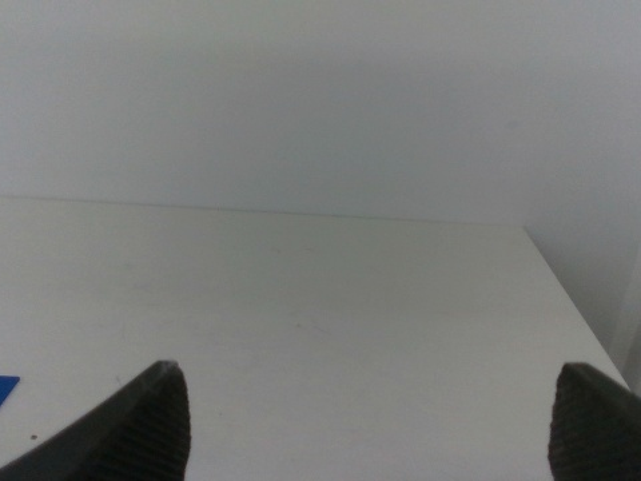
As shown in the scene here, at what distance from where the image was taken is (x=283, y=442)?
1.146 ft

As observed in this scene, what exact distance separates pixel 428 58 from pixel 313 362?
34.6 centimetres

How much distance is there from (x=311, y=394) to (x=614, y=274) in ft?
1.554

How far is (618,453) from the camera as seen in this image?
91mm

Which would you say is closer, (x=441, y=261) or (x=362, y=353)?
(x=362, y=353)

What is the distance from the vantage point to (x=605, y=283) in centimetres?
70.7

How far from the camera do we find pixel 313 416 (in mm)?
372

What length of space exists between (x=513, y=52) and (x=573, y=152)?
0.129 meters

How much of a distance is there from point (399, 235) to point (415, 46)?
193mm

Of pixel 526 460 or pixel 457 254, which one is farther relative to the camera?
pixel 457 254

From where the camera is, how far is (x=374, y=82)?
2.031 ft

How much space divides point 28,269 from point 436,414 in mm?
367

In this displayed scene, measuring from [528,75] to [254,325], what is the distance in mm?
382

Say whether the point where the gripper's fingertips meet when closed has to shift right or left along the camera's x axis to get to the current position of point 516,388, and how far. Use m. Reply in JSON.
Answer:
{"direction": "right", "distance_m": 0.123}

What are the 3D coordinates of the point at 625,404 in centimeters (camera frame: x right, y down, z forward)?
(4.9, 2.6, 9.5)

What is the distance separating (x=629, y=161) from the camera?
64.8cm

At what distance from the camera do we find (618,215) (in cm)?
67.4

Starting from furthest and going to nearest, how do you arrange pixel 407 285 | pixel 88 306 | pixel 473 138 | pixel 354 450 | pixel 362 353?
pixel 473 138 > pixel 407 285 > pixel 88 306 > pixel 362 353 > pixel 354 450

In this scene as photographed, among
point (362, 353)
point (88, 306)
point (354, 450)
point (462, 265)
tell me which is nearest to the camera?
point (354, 450)

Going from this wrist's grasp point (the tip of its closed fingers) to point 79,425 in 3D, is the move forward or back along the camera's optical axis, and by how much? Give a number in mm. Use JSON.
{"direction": "back", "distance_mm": 27}

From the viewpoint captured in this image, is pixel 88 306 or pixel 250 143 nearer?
pixel 88 306

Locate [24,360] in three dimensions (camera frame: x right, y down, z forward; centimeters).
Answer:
(-19.8, 8.0, 41.0)

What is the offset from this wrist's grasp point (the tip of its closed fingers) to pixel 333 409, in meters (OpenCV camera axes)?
(-0.002, 0.073, 0.259)

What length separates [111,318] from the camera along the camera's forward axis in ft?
1.514

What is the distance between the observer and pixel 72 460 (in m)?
0.081

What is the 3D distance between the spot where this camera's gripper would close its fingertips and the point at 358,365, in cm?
30.8

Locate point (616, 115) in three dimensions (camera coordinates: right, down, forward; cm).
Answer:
(31.0, -13.1, 62.9)
